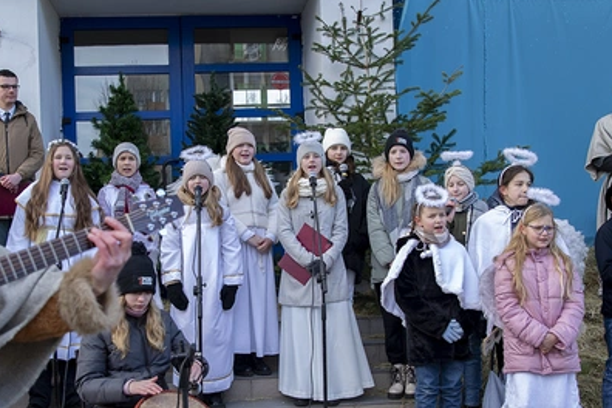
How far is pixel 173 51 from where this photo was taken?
11.3m

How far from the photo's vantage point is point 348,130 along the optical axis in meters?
8.72

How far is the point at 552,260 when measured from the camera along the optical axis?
20.3ft

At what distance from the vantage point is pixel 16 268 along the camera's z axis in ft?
8.27

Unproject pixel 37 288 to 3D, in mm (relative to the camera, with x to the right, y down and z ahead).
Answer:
(-881, 276, 2642)

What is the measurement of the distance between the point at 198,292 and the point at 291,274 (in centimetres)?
145

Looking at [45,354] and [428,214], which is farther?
[428,214]

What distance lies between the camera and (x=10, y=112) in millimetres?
8222

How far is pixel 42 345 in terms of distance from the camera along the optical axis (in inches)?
108

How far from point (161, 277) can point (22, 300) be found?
4.67 metres

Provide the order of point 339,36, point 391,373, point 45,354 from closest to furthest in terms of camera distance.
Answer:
1. point 45,354
2. point 391,373
3. point 339,36

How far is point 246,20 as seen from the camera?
11.4 meters

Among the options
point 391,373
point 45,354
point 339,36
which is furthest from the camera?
point 339,36

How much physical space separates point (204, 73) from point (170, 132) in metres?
0.93

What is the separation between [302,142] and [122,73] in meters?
4.50

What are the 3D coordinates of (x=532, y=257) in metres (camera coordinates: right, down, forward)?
(1.67, 0.40, 6.18)

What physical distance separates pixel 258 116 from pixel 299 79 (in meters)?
0.76

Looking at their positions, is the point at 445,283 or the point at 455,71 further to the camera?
the point at 455,71

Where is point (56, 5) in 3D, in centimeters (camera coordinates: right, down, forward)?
(-318, -253, 1049)

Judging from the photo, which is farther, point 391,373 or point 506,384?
point 391,373

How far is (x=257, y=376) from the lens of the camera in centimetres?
756

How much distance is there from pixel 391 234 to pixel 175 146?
465 centimetres

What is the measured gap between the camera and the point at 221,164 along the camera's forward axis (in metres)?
8.23
